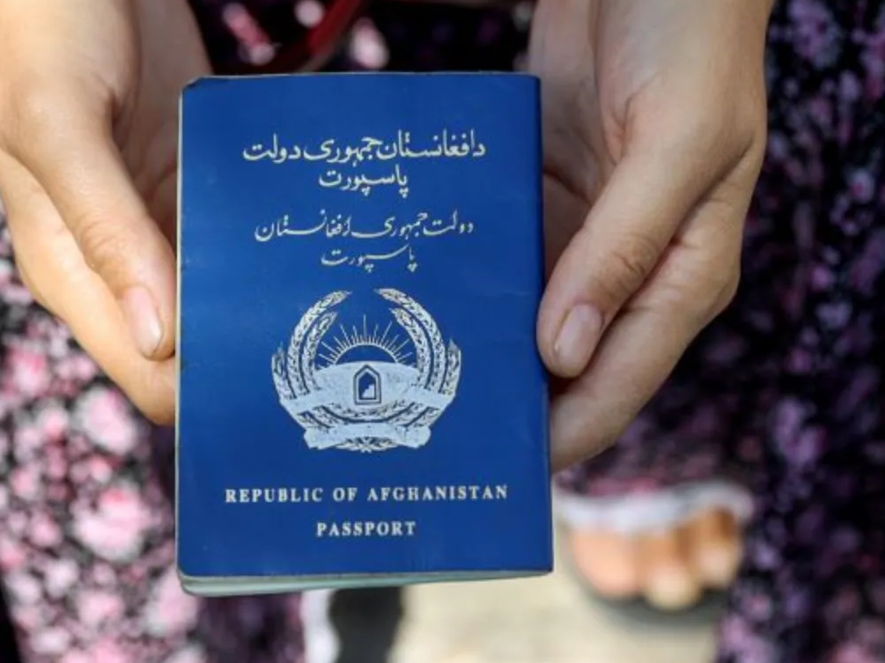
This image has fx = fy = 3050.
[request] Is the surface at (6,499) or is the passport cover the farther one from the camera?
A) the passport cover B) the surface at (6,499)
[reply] B)
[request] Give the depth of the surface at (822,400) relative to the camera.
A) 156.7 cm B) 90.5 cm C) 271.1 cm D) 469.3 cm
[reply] B)
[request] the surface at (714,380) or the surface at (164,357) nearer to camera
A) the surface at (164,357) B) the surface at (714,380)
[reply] A)
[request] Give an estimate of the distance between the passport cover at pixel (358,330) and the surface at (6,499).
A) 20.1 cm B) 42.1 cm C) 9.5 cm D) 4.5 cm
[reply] A)
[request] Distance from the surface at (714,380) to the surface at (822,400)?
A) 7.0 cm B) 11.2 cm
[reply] A)
